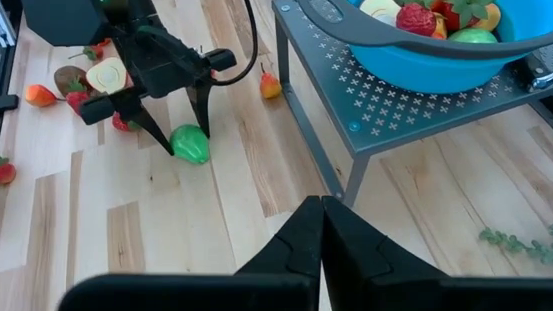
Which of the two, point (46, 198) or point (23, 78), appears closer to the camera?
point (46, 198)

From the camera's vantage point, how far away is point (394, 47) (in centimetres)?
22.0

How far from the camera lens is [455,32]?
11.01 inches

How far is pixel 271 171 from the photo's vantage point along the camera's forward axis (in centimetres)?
40.5

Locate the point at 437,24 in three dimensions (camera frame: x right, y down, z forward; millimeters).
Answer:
(136, -111, 265)

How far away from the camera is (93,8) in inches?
10.59

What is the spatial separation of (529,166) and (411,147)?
0.14 m

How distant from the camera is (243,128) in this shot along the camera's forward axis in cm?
44.3

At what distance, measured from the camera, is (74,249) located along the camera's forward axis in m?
0.37

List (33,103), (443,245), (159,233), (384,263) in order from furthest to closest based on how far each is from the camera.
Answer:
1. (33,103)
2. (159,233)
3. (443,245)
4. (384,263)

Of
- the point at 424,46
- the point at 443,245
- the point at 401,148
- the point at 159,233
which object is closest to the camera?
the point at 424,46

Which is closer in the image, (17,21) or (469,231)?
(469,231)

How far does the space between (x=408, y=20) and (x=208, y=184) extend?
0.916ft

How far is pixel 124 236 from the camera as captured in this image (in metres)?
0.38

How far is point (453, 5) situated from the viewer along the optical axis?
265mm

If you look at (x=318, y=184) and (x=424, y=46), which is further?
(x=318, y=184)

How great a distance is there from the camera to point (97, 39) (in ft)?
0.93

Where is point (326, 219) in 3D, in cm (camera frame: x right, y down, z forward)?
(1.3, 1.7, 8.6)

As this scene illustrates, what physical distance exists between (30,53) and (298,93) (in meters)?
0.46

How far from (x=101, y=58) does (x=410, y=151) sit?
1.636ft

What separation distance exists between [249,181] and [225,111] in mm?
118

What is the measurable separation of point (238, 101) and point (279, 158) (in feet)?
0.37

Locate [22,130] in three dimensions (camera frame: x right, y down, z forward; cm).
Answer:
(-35.7, -3.5, 46.9)
